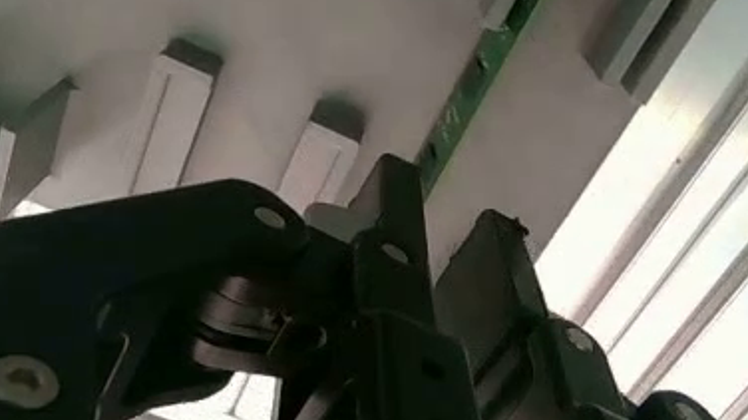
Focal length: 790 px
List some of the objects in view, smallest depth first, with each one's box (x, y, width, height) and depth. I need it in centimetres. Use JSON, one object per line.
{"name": "gray plastic slot holder", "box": [131, 38, 92, 157], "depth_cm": 23.4}
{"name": "gray plastic slot holder", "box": [277, 96, 87, 117], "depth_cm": 24.1}

